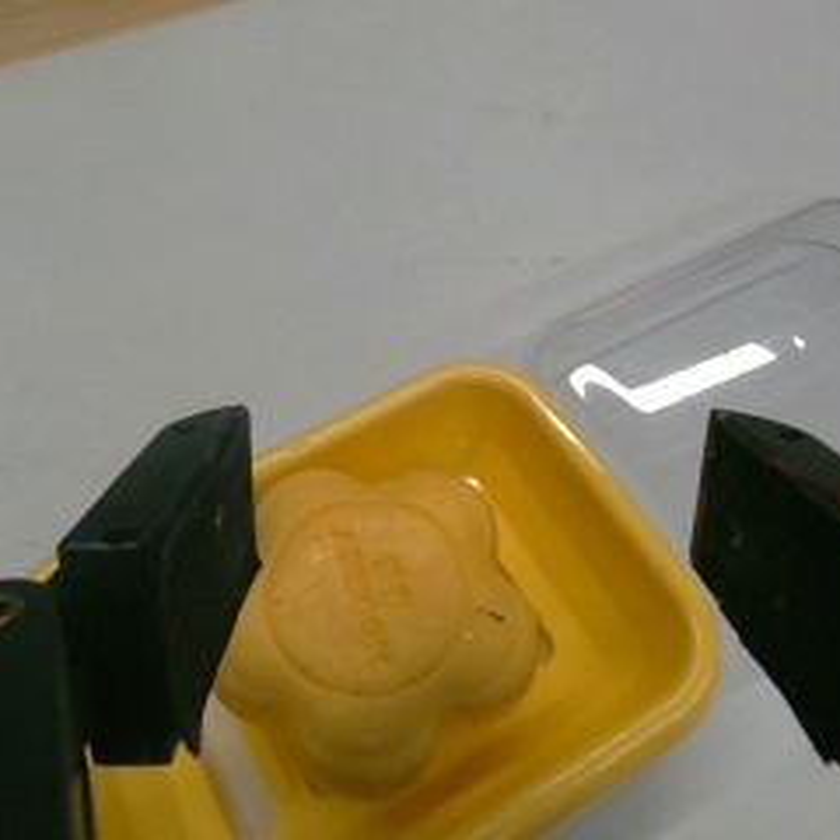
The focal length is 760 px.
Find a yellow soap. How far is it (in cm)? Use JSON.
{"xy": [390, 631], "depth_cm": 13.6}
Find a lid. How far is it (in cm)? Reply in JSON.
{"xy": [820, 327], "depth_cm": 22.9}
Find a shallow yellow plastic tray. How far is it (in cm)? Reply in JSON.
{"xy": [467, 421], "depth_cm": 18.2}
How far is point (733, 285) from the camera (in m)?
0.237
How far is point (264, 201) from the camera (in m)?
0.255
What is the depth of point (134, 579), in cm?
6.7
